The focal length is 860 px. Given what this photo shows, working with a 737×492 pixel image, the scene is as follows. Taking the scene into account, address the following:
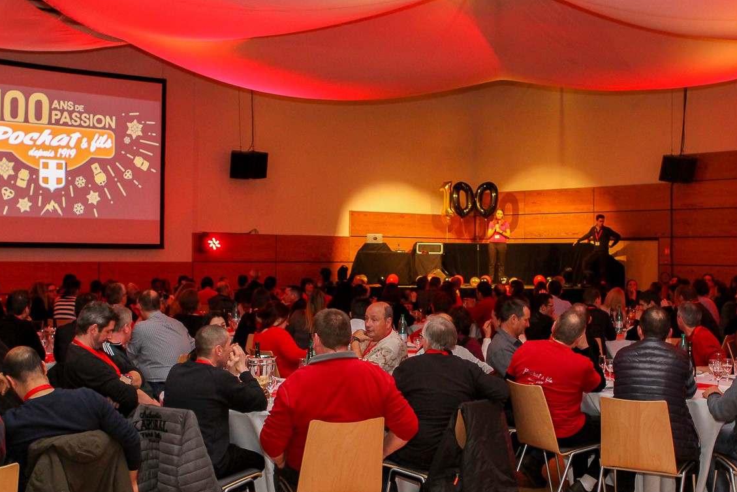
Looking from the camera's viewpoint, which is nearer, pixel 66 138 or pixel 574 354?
pixel 574 354

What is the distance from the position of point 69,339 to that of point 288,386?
3.13m

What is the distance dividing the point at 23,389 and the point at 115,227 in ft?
37.2

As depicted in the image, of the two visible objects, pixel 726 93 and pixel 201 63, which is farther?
pixel 726 93

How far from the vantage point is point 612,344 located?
7396 millimetres

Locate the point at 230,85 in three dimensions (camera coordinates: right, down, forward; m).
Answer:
(-2.59, -2.99, 16.05)

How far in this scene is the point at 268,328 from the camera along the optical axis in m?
6.17

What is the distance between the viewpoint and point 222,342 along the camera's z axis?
4250 millimetres

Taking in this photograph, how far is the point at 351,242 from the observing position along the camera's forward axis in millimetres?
17615

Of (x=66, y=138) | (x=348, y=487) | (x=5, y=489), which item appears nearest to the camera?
(x=5, y=489)

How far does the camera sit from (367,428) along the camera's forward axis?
3.96m

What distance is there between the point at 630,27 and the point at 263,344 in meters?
4.74

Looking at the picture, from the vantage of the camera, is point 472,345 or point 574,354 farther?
point 472,345

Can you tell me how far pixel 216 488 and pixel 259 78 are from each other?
6.40m

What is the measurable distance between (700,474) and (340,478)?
222 cm

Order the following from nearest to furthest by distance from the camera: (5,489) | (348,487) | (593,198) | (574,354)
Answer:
(5,489)
(348,487)
(574,354)
(593,198)

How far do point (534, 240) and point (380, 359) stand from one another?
13.4 meters

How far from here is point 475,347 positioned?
6327 millimetres

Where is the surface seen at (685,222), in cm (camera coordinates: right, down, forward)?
(588, -44, 1585)

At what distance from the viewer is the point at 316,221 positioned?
56.2ft

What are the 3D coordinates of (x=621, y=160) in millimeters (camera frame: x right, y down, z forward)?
(4957, -1677, 16764)

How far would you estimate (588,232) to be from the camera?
1674 cm

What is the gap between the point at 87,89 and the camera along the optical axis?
13916 millimetres
